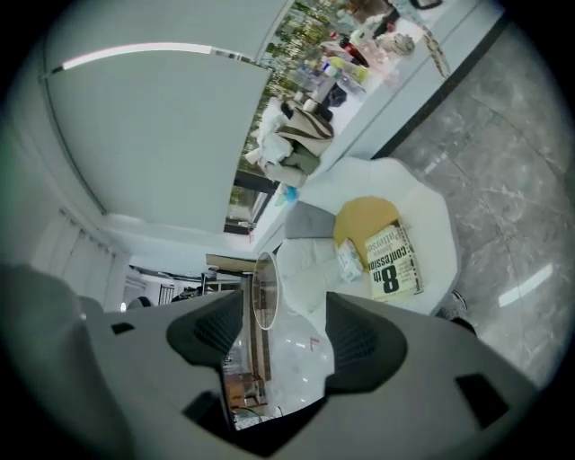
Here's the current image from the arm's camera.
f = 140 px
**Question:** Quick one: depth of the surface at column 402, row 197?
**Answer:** I'd estimate 44.3 centimeters.

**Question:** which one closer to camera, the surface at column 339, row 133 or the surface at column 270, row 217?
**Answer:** The surface at column 339, row 133 is nearer the lens.

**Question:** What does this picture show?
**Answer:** A tilted wide-angle view from a gripper shows a white container holding a printed book or packet and a few other items, beside a cluttered windowsill.

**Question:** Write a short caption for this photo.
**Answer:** Gripper over a white container by a cluttered windowsill

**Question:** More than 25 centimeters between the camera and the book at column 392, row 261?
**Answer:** Yes.

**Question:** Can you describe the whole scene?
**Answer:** Two dark gripper fingers reach in from the bottom of a tilted fisheye view, towards a white container holding a round tan item, a grey item and a cream-coloured item with bold black print. Above it, a windowsill is crowded with bottles, bags and other odds and ends, next to a large pale blind. The floor on the right is grey, marbled tile.

